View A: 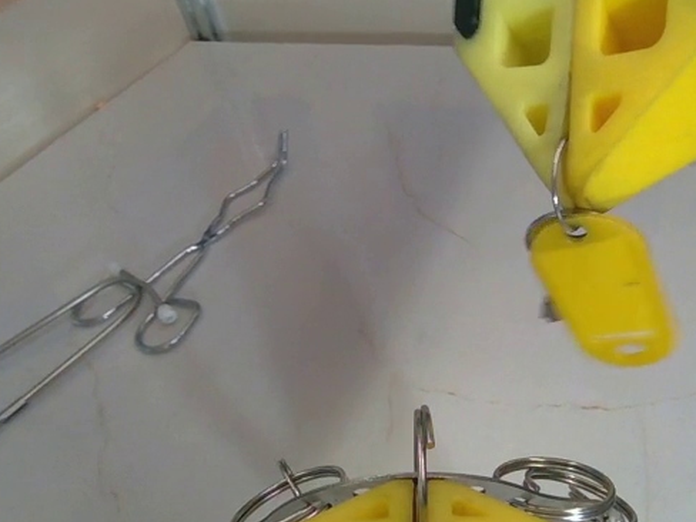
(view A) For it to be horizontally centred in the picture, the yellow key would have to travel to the left.
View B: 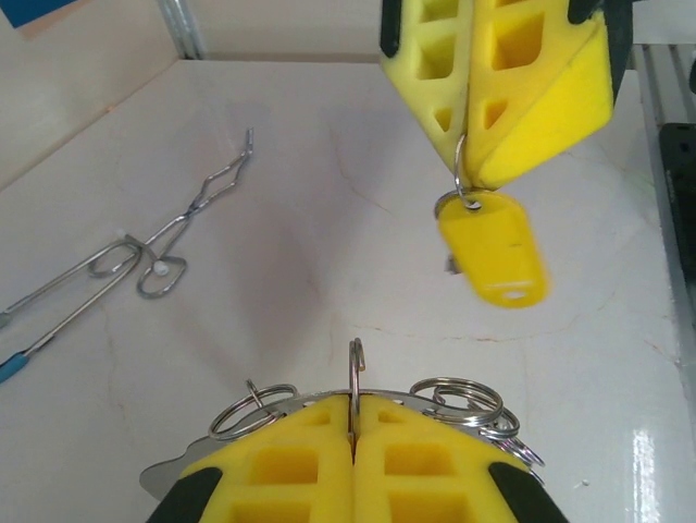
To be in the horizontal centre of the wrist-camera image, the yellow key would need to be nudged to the left.
